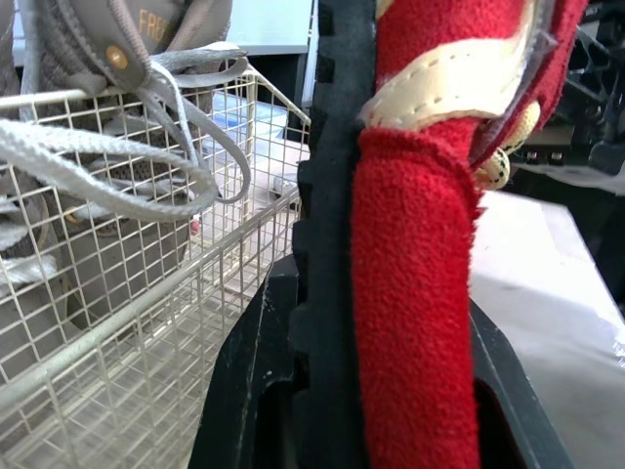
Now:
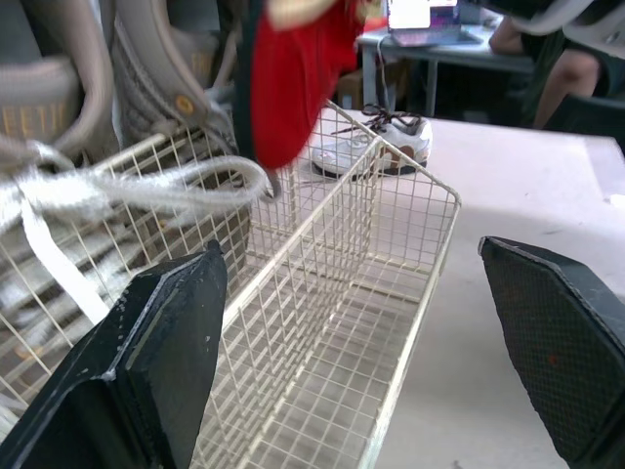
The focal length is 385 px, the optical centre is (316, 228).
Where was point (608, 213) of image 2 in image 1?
[564, 275]
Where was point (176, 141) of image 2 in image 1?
[102, 106]
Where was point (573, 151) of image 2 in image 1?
[530, 213]
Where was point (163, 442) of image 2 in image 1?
on the gripper
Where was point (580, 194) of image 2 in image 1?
[537, 254]
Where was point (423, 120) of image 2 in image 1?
hidden
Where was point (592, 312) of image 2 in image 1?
on the gripper
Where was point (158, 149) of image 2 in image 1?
[74, 109]
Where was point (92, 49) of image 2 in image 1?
out of view
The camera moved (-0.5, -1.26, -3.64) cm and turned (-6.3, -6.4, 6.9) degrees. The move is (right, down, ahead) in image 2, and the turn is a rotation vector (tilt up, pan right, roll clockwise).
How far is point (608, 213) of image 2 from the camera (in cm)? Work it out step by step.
Match in image 1: (564, 275)
Lens distortion: small
With the camera's turn undone = (564, 275) rotated by (6.3, 6.4, -6.9) degrees = (630, 199)
Parallax in x = 630 - 608 = 22 px
Pixels from centre = 630 - 316 = 314 px
Depth = (focal length * move right - pixels from centre * move ahead) / parallax = (385 * (-0.5) - 314 * (-3.64)) / 22 = (-192.5 - (-1142.96)) / 22 = 950.46 / 22 = 43.2 cm
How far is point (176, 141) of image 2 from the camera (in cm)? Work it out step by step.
Match in image 1: (102, 106)
Lens distortion: small
With the camera's turn undone = (102, 106) rotated by (6.3, 6.4, -6.9) degrees = (133, 90)
Parallax in y = 90 - 141 = -51 px
Pixels from centre = 90 - 228 = -138 px
Depth = (focal length * move down - pixels from centre * move ahead) / parallax = (385 * (-1.26) - (-138) * (-3.64)) / (-51) = (-485.1 - 502.32) / (-51) = -987.42 / (-51) = 19.4 cm
